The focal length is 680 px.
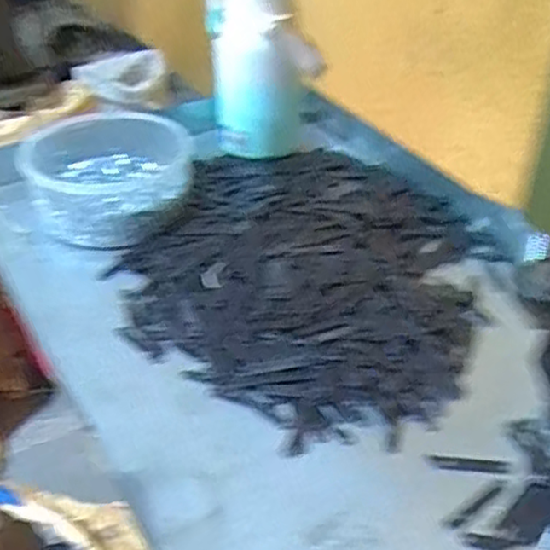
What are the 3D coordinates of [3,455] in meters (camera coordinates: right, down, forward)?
(-0.585, 0.391, 1.493)

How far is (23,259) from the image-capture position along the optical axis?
24.67 inches

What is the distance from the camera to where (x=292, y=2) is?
68.5 cm

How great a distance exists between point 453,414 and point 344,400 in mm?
77

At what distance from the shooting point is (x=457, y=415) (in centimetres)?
46.6

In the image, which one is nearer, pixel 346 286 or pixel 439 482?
pixel 439 482

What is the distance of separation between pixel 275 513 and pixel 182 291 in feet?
0.709

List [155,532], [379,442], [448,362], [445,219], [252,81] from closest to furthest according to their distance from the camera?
[155,532] → [379,442] → [448,362] → [445,219] → [252,81]

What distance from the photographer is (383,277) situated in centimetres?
56.4

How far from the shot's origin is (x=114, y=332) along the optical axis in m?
0.535

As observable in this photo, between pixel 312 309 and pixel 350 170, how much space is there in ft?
0.828

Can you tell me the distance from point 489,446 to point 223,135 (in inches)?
18.35

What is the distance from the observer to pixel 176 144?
2.639 feet

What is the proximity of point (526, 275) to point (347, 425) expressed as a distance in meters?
0.233

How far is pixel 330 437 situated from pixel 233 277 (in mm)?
176

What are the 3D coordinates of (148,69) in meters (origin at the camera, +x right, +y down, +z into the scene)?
(-0.433, -0.708, 2.374)

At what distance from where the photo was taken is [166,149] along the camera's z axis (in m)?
0.804

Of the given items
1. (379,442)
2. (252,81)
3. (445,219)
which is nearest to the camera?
(379,442)

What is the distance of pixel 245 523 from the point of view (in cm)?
40.0

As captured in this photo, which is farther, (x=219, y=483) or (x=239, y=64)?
(x=239, y=64)

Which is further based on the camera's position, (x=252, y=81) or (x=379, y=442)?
(x=252, y=81)

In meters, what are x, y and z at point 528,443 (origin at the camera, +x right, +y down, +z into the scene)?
(0.168, 0.112, 0.443)

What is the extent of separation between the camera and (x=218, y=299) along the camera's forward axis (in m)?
0.548
